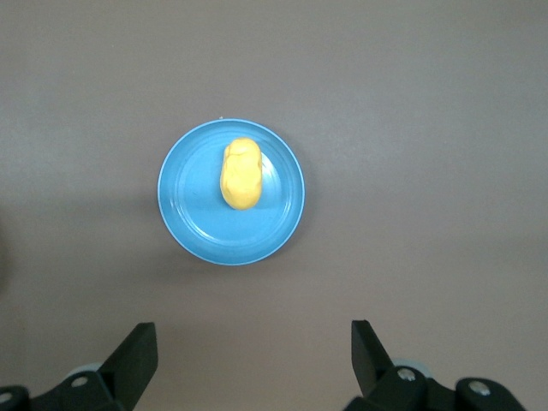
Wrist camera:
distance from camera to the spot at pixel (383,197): 46.8 centimeters.
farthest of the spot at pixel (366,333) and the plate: The plate.
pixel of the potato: (241,174)
